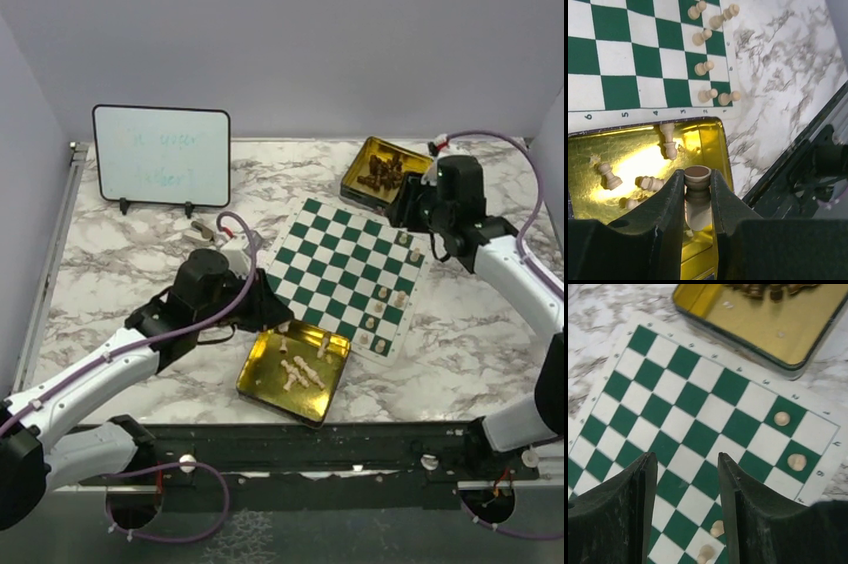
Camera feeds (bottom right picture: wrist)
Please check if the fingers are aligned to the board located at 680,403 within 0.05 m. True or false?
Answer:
False
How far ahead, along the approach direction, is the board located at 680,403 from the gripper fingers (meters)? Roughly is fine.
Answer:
0.15 m
